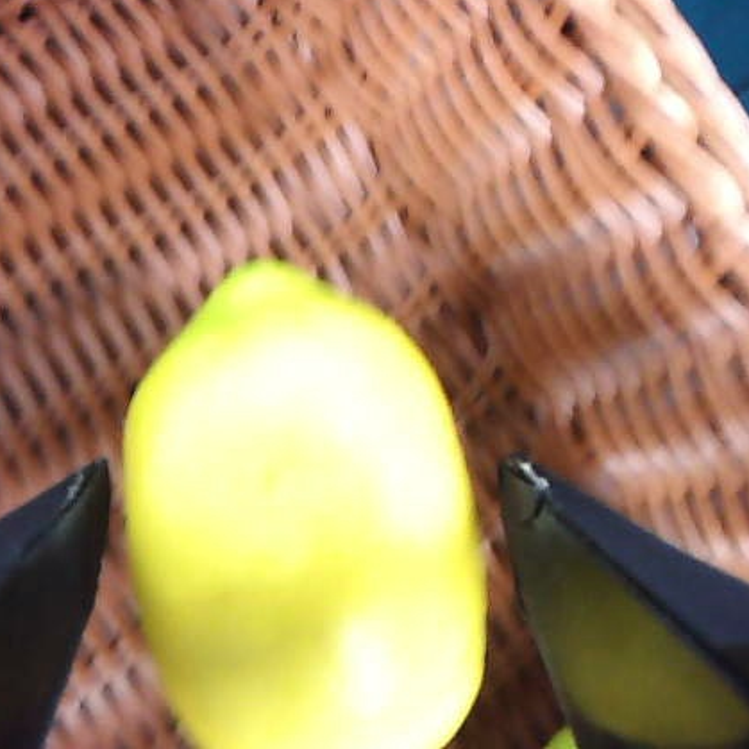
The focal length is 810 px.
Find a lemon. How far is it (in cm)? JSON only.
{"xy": [308, 571], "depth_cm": 10.2}
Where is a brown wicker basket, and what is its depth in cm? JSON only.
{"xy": [22, 113], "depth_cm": 17.1}
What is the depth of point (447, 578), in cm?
11.7
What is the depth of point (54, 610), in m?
0.094
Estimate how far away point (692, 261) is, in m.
0.127
